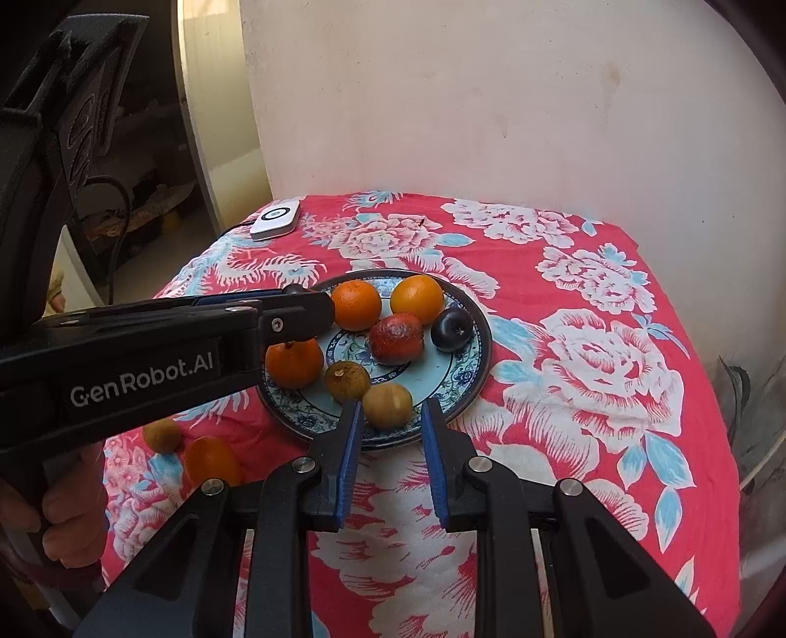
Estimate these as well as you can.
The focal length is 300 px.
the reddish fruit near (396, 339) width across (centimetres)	3.1
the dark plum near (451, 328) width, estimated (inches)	1.1
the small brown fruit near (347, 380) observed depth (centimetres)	15.3
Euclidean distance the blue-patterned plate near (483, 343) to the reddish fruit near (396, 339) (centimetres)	5.3
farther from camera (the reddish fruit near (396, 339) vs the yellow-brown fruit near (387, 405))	reddish fruit
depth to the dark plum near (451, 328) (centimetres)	17.3
